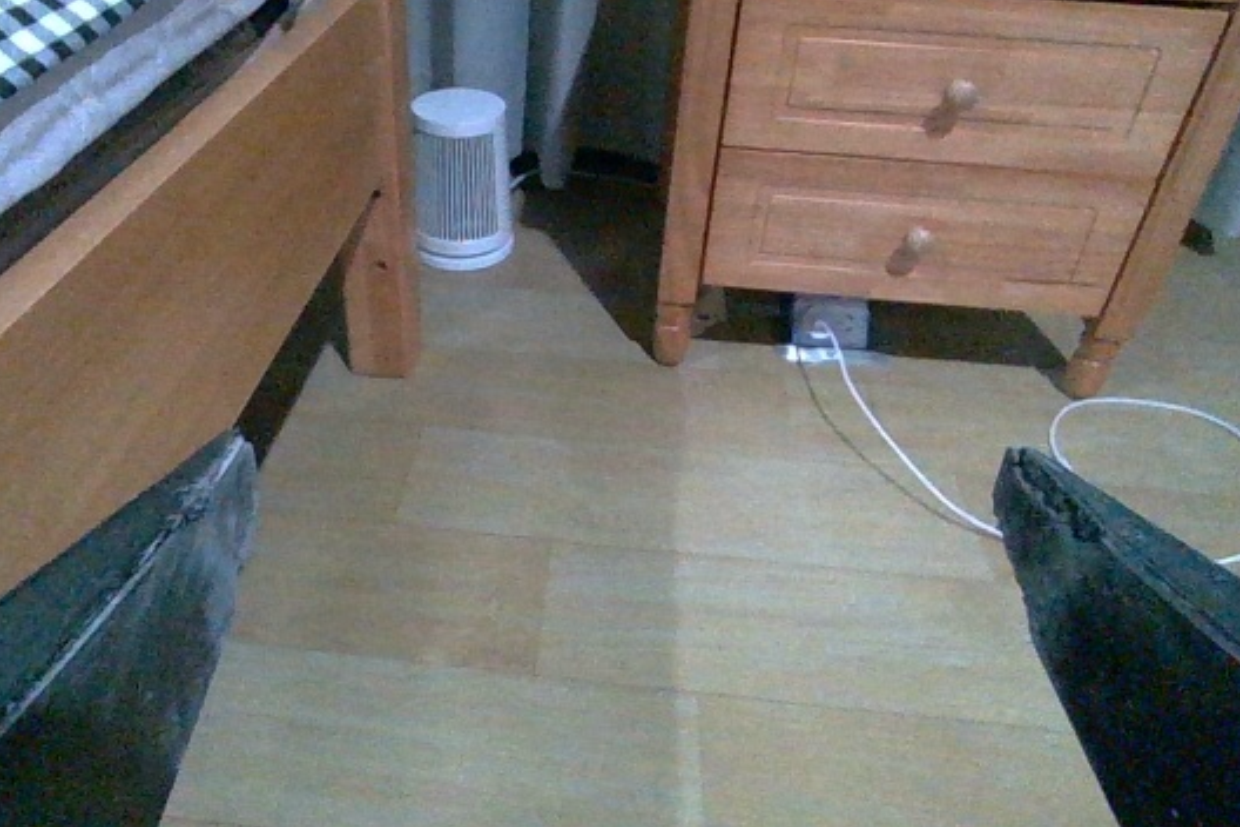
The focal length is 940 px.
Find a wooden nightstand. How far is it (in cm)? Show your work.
Position in the image: (968, 71)
Edge pixels: (677, 84), (1235, 116)
Size in the image = √((1235 − 677)² + (116 − 84)²) = 559 px
True size ≈ 46.2 cm
Depth = focal length × true size ÷ size in the image = 940 × 46.2 ÷ 559 = 77.7 cm
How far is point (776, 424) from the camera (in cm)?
90.3
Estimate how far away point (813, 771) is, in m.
0.620
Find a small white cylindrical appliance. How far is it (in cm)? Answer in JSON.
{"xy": [456, 123], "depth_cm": 96.9}
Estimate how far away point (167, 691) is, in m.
0.084
